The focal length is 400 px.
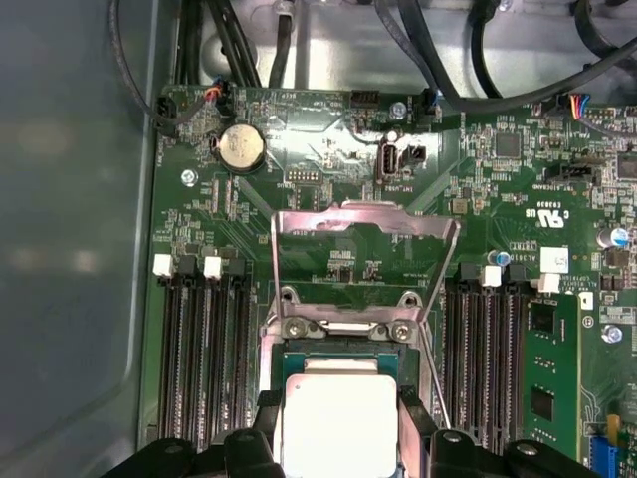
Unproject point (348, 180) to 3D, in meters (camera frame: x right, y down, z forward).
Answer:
(0.015, -0.028, 0.181)

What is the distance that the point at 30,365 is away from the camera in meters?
0.11

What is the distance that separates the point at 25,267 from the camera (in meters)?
0.10

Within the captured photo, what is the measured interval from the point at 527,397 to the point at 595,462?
4.6 centimetres

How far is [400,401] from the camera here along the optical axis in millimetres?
145

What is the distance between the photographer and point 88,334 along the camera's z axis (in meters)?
0.14

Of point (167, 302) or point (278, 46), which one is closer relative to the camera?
point (167, 302)

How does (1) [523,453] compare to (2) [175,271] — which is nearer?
(1) [523,453]

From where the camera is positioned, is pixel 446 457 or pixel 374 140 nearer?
pixel 446 457

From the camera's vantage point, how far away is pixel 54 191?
0.380 feet

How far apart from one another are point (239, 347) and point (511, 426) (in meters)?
0.12

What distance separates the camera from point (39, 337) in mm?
111

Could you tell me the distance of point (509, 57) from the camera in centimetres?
20.0

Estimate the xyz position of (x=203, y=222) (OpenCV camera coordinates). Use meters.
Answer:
(-0.051, -0.009, 0.179)

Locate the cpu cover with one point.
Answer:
[358, 214]

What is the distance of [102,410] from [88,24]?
0.14 metres

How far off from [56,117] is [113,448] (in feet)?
0.42

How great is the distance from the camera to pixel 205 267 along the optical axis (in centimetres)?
16.0
